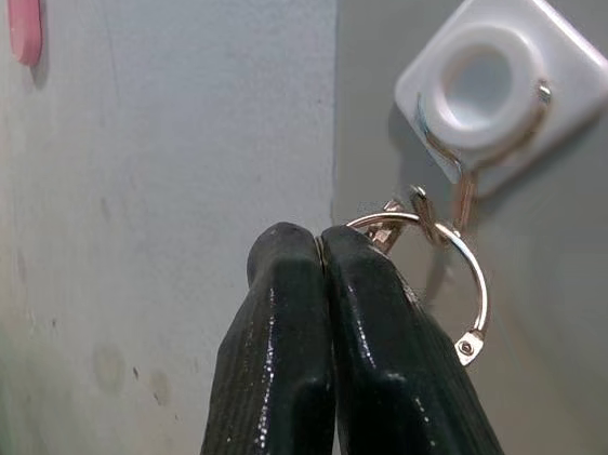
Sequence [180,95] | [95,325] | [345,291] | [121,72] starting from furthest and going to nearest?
[95,325] > [121,72] > [180,95] > [345,291]

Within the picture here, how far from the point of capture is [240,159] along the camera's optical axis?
7.45 inches

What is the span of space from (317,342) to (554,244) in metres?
0.064

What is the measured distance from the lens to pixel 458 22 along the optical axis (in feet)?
0.334

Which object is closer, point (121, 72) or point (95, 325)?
point (121, 72)

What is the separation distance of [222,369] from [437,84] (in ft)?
0.282

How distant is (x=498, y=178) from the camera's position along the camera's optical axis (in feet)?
0.338

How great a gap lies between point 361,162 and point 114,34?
233 millimetres

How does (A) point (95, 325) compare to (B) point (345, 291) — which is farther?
(A) point (95, 325)

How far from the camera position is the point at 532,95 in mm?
94

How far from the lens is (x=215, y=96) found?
0.652ft

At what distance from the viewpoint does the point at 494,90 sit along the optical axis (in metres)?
0.100

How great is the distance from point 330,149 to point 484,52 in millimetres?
60

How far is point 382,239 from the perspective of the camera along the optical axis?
0.428 feet

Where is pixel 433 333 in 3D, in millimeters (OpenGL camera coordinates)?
(19, -16, -66)

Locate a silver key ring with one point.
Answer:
(449, 256)

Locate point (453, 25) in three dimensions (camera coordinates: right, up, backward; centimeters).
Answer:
(3.5, 4.8, -10.3)

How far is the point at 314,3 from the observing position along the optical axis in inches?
5.73
